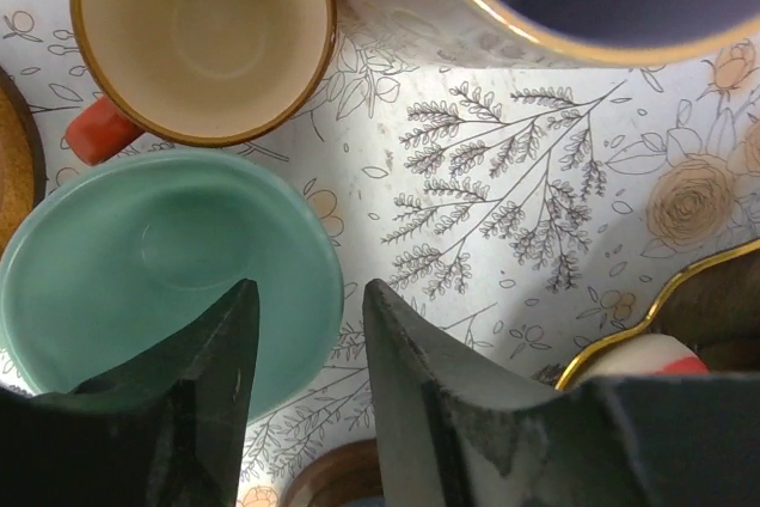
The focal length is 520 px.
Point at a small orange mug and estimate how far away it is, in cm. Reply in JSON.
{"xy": [204, 7], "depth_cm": 16.5}
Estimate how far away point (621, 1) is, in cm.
11.4
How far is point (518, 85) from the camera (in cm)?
19.5
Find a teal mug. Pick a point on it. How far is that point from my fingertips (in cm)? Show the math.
Where the fingertips would meet: at (310, 289), depth ~ 14.9 cm
Teal mug: at (179, 220), depth ~ 18.3 cm
Ahead = object depth - fingertip depth = 18.3 - 14.9 = 3.4 cm
Right of the fingertips ~ -4.6 cm
Down from the fingertips ~ -2.0 cm
Distance = sqrt(ahead**2 + right**2 + down**2) = sqrt(3.4**2 + (-4.6)**2 + (-2.0)**2) = 6.1 cm
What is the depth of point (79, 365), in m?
0.15
